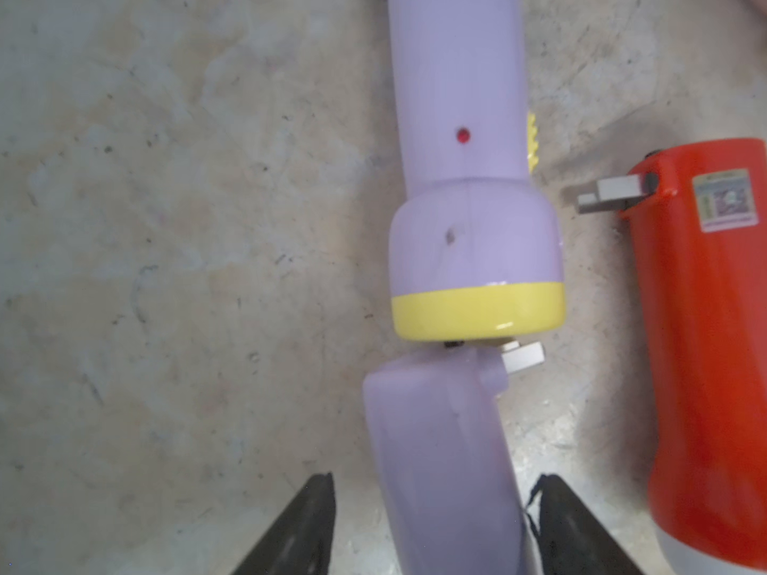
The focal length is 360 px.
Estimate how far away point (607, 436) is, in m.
0.121
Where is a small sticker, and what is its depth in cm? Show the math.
Location: (726, 200)
Opposite edges: (697, 205), (753, 195)
Size in pixels = sqrt((753 - 697)**2 + (205 - 195)**2) = 57 px
True size ~ 1.5 cm
Depth = focal length * true size / size in pixels = 360 * 1.5 / 57 = 9.5 cm
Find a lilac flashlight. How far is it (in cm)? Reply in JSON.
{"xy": [427, 414], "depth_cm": 8.4}
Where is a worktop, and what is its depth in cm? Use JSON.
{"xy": [124, 222], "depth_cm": 10.7}
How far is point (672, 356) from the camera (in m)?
0.099
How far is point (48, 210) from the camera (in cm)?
10.4
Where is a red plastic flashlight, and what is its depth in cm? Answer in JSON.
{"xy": [720, 359], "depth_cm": 9.3}
